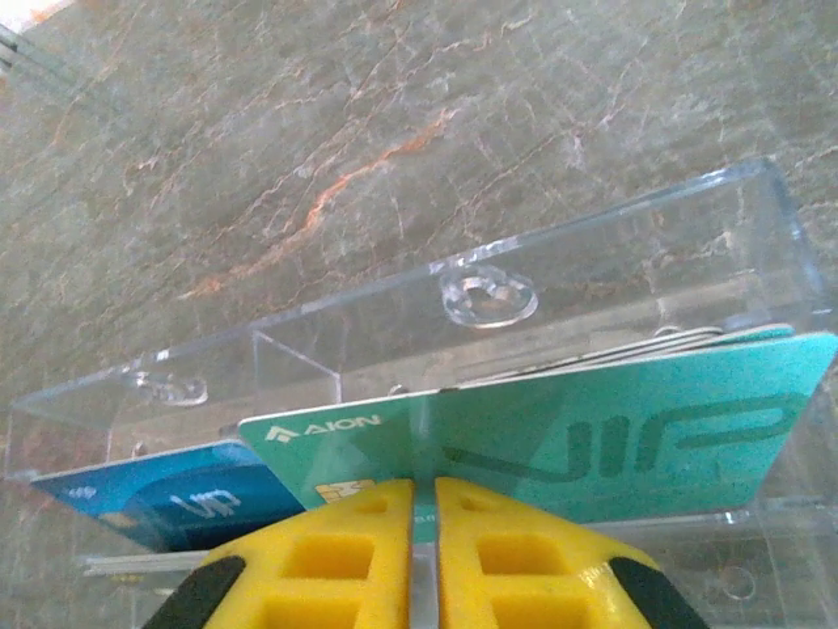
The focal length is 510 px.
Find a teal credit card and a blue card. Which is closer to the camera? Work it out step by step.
Teal credit card: at (676, 433), depth ≈ 8.9 cm
Blue card: at (197, 498), depth ≈ 13.6 cm
Comparison: 8.9 < 13.6
Closer to the camera: teal credit card
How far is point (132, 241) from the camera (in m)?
0.33
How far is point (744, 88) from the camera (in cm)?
17.1
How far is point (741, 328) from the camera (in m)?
0.15
